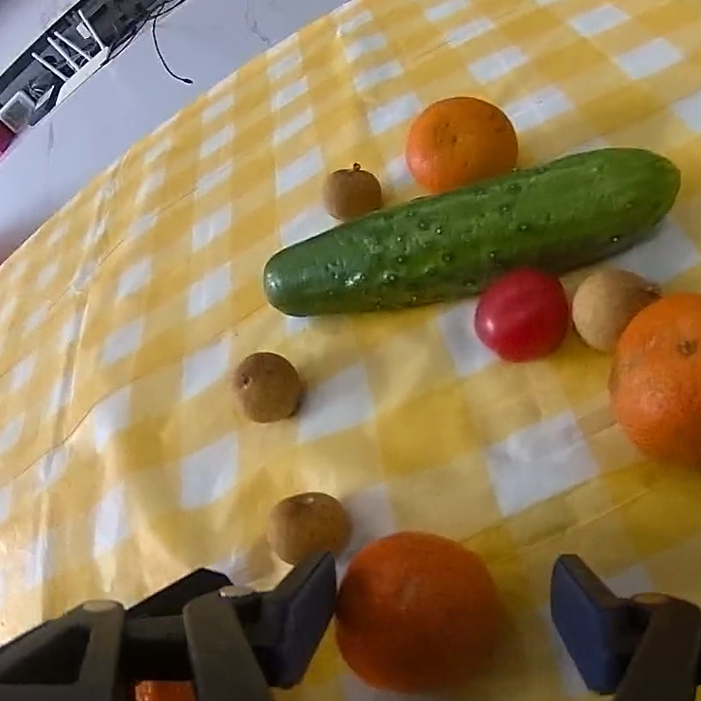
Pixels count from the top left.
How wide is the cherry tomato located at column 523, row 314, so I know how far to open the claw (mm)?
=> 30 mm
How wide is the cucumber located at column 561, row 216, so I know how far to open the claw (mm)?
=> 34 mm
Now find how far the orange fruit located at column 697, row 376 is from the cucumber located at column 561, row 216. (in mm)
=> 75 mm
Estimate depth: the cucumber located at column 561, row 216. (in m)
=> 0.189 m
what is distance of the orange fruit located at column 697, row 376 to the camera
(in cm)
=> 14.2 cm
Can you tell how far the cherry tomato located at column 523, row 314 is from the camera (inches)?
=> 7.5 in
